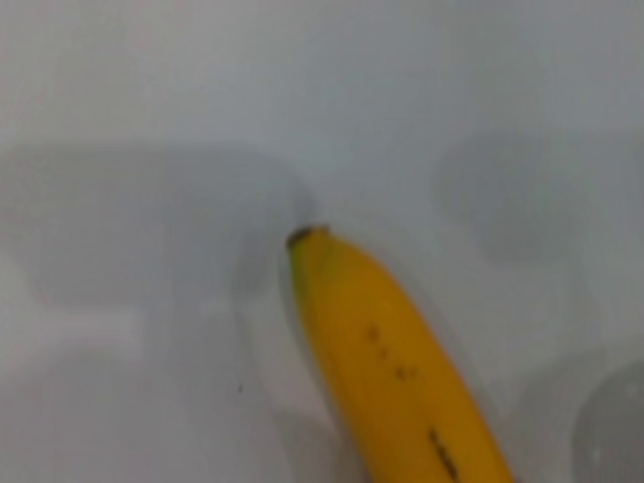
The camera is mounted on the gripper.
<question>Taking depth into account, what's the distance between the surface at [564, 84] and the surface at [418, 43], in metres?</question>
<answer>That's roughly 0.067 m.</answer>
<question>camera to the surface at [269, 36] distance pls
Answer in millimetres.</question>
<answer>About 226 mm.</answer>
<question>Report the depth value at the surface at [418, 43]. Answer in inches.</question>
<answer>9.6 in or so.</answer>
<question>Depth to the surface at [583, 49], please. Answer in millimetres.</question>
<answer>268 mm.</answer>
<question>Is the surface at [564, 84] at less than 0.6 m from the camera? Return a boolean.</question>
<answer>True</answer>
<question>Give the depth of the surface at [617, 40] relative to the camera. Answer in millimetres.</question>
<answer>It's roughly 277 mm from the lens.</answer>
